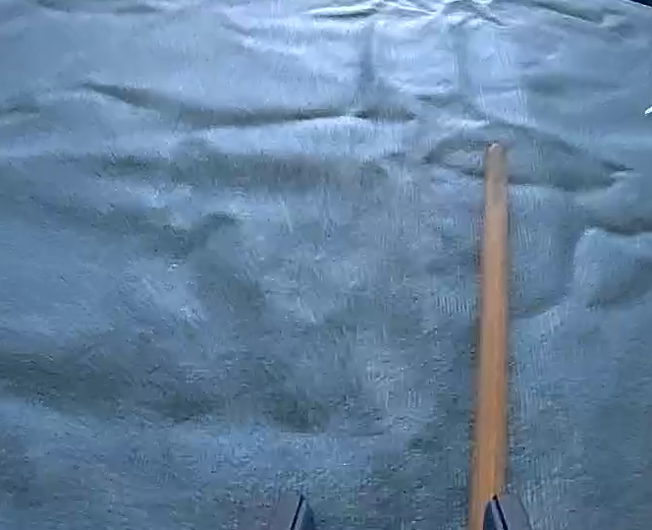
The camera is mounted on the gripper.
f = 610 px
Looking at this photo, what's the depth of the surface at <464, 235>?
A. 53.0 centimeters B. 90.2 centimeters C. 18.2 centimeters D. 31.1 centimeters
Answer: C
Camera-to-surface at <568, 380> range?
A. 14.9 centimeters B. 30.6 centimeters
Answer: A
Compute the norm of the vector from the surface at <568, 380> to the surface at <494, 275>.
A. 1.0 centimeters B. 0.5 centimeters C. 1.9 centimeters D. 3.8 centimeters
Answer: D
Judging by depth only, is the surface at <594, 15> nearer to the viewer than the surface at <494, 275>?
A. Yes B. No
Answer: B
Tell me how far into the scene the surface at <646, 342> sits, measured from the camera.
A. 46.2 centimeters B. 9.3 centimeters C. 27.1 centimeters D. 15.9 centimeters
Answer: D
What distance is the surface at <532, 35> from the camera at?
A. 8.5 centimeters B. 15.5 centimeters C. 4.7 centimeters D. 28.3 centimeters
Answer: D
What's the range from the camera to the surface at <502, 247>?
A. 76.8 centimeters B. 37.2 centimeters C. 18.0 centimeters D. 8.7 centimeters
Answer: C
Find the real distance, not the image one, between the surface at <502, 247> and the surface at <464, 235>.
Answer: 1.2 centimeters
